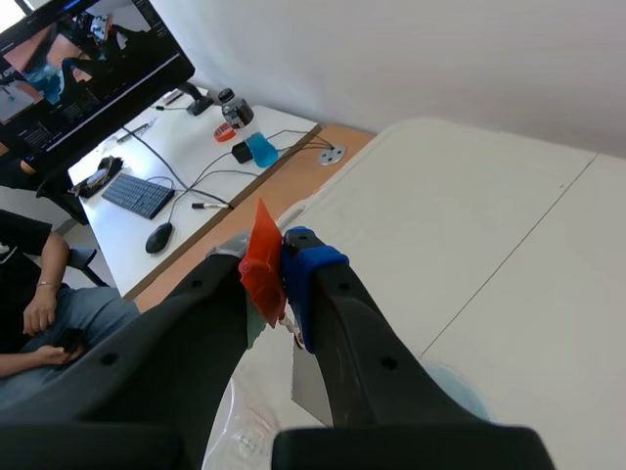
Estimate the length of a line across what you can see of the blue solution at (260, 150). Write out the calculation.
Actual size ≈ 9.2 cm
Opposite edges: (248, 138), (273, 163)
Size in the image = √((273 - 248)² + (163 - 138)²) = 35 px
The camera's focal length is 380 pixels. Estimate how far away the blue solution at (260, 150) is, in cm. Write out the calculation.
Distance from the camera = focal length × actual size / size in the image = 380 × 9.2 / 35 = 99.9 cm
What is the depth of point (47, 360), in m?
1.098
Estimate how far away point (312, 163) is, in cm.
97.9
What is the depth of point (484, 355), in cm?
32.6
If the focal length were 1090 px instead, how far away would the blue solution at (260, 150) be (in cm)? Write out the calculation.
Distance from the camera = focal length × actual size / size in the image = 1090 × 9.2 / 35 = 286.5 cm
